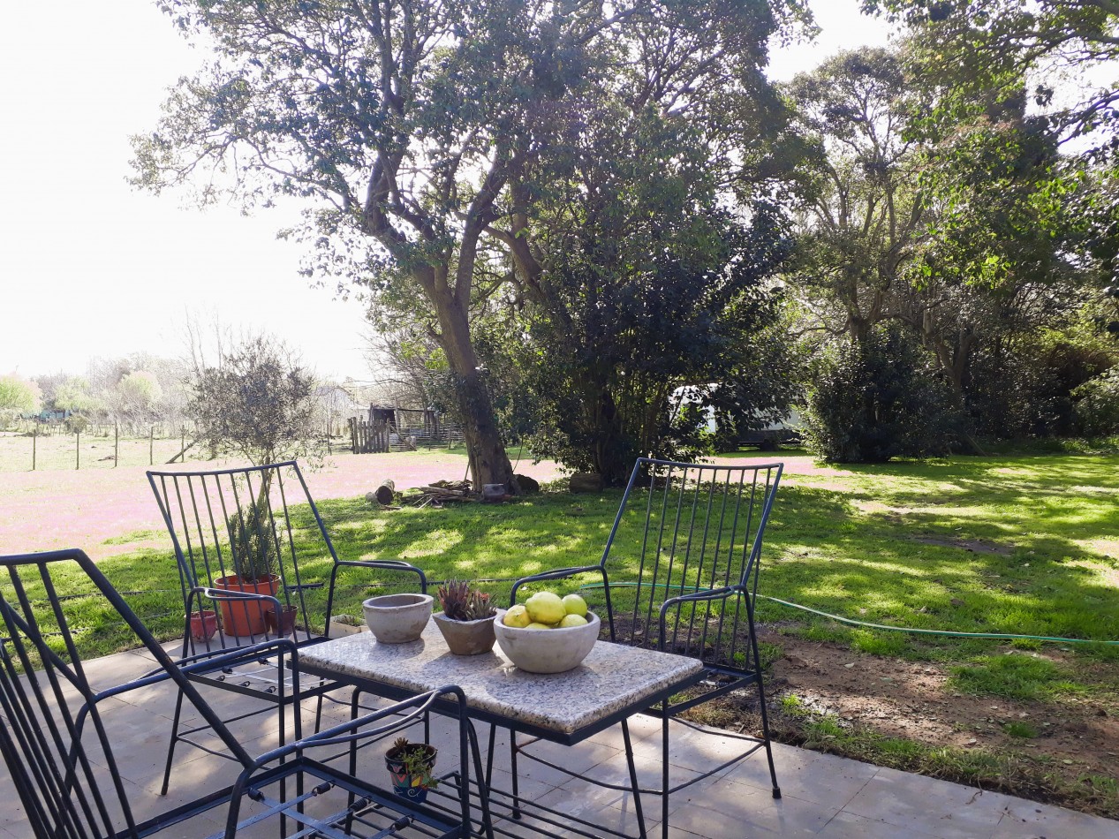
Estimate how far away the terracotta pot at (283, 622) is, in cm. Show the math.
Edge pixels: (263, 617), (296, 617)
Real span ≈ 15.2 cm
Span in pixels = 296 - 263 = 33 px
Focal length ≈ 770 px
Distance = focal length * real span / span in pixels = 770 * 15.2 / 33 = 354.7 cm
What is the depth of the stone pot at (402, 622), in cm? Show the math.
Edge pixels: (362, 608), (432, 608)
Real span ≈ 18.5 cm
Span in pixels = 432 - 362 = 70 px
Distance = focal length * real span / span in pixels = 770 * 18.5 / 70 = 203.5 cm
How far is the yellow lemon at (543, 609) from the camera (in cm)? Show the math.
Edge pixels: (525, 607), (565, 607)
Real span ≈ 9.0 cm
Span in pixels = 565 - 525 = 40 px
Distance = focal length * real span / span in pixels = 770 * 9.0 / 40 = 173.2 cm
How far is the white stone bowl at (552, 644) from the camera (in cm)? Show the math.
Edge pixels: (494, 633), (599, 632)
Real span ≈ 23.6 cm
Span in pixels = sqrt((599 - 494)^2 + (633 - 632)^2) = 105 px
Distance = focal length * real span / span in pixels = 770 * 23.6 / 105 = 173.1 cm
